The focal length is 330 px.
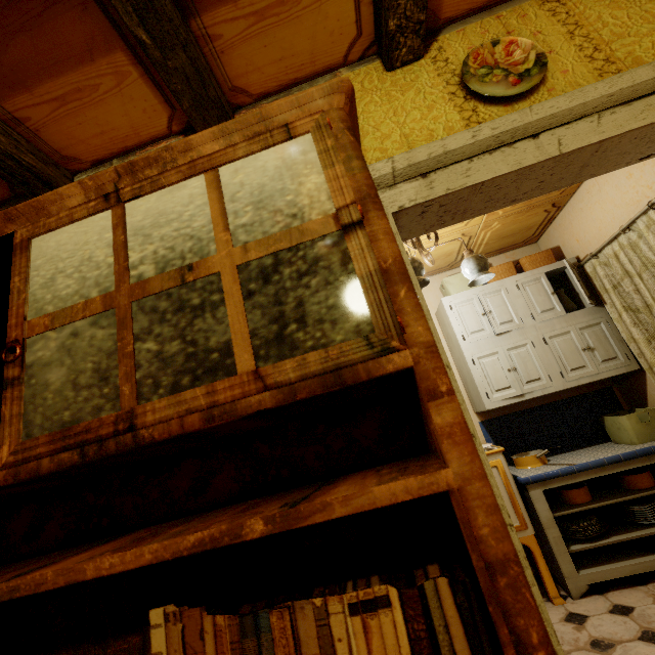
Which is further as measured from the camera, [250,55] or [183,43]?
[250,55]

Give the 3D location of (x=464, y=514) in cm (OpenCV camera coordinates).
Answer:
(21, 29, 50)

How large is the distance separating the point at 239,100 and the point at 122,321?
48.9 inches

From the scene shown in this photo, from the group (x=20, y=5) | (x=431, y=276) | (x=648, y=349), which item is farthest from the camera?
(x=431, y=276)

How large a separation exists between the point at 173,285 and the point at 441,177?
3.14ft

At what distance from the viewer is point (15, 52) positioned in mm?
1120

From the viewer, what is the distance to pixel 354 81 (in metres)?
1.40

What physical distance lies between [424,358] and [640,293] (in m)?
2.85

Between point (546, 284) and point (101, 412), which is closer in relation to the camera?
point (101, 412)

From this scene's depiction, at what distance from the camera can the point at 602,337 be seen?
287cm

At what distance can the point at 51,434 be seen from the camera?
0.67m

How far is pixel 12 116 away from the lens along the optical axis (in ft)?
4.23

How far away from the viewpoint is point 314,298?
647mm

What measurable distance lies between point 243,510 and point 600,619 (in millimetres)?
2747

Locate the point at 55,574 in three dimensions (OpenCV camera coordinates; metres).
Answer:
(-0.49, 0.44, 0.59)

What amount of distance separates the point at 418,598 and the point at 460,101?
5.14 ft

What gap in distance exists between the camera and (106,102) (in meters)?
1.33

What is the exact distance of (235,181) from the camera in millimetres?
772

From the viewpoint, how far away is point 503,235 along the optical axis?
335 cm

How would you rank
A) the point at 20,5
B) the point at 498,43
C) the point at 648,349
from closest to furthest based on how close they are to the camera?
the point at 20,5 → the point at 498,43 → the point at 648,349

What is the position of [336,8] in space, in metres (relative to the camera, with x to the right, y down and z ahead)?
(0.03, -1.20, 1.24)

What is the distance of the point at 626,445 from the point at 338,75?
3.39 metres

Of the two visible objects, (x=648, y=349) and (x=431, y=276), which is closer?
(x=648, y=349)
